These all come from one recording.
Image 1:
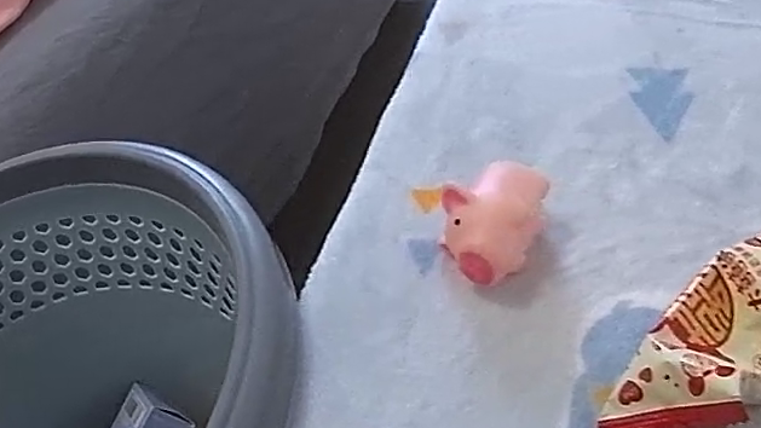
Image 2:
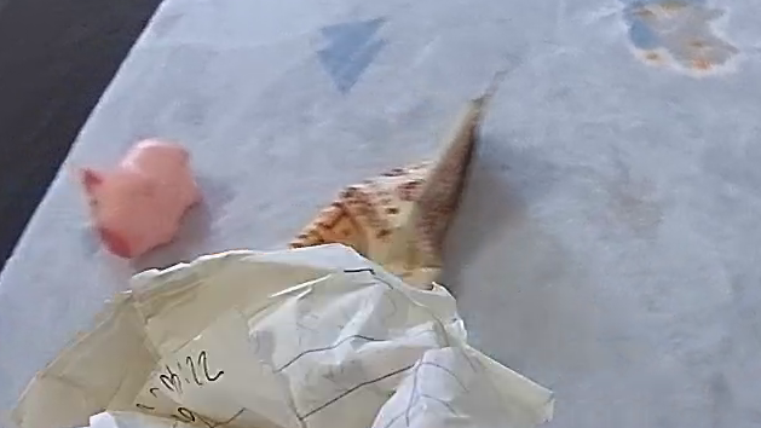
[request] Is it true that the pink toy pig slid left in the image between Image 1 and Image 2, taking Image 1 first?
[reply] yes
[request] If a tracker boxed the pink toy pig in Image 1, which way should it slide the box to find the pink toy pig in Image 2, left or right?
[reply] left
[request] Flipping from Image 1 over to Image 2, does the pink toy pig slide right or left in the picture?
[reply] left
